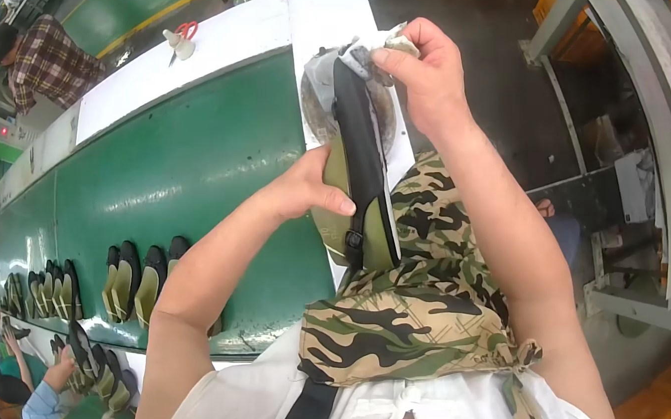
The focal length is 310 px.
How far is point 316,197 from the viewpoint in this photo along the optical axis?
0.351 meters

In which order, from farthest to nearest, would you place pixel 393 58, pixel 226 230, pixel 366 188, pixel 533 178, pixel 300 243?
1. pixel 533 178
2. pixel 300 243
3. pixel 226 230
4. pixel 366 188
5. pixel 393 58

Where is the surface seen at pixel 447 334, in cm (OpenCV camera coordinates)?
(11.8, 14.1, 30.2)

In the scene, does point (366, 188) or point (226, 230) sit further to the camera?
point (226, 230)

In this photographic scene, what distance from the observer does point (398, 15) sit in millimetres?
1594

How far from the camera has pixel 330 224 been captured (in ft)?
1.275

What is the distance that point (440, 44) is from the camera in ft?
0.820

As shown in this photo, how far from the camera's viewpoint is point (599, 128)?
3.554ft

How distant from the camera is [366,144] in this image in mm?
304

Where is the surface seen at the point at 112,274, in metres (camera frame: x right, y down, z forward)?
(-0.760, 0.239, 0.818)

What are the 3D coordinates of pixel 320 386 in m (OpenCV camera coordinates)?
(-0.016, 0.143, 0.218)

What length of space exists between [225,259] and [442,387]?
0.926ft

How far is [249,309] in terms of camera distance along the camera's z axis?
827mm

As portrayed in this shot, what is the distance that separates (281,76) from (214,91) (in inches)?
9.36

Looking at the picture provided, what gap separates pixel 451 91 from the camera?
9.79 inches

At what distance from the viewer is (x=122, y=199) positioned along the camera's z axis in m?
0.968

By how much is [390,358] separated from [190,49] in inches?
41.25

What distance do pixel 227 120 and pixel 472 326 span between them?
2.731ft

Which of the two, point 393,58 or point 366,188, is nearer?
point 393,58

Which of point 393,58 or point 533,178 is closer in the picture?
point 393,58

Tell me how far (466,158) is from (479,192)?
0.134ft

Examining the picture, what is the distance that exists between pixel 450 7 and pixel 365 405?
2.050 m

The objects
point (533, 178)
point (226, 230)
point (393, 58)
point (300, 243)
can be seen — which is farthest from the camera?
point (533, 178)
